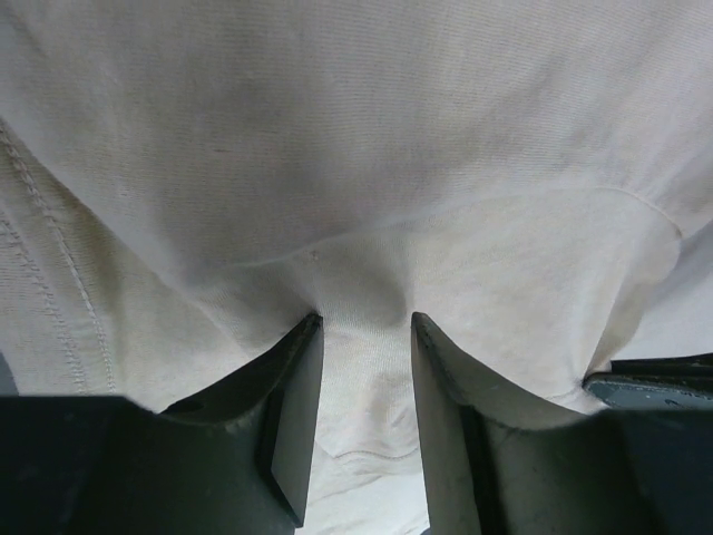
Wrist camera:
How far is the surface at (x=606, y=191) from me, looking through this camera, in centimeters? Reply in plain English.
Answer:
15 cm from the camera.
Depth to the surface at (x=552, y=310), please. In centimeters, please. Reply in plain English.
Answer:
I'd say 19 cm.
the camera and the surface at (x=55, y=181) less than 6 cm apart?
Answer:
No.
